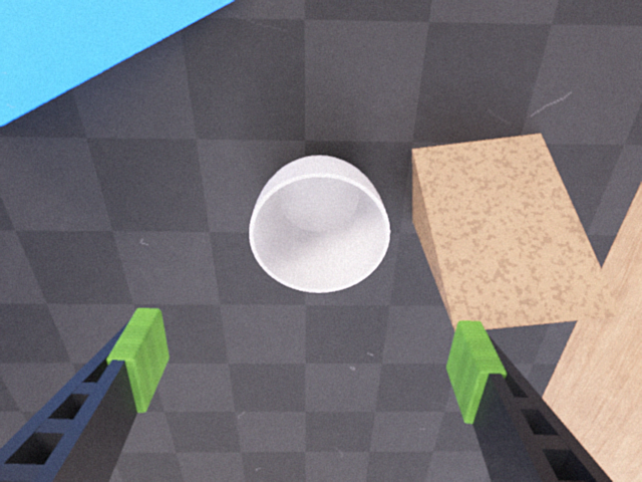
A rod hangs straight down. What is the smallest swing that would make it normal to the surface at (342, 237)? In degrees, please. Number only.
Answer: 65
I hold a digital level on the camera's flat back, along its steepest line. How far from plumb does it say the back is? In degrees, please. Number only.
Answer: 57
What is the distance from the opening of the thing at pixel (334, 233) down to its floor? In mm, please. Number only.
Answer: 35
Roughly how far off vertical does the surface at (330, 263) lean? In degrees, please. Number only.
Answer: 10
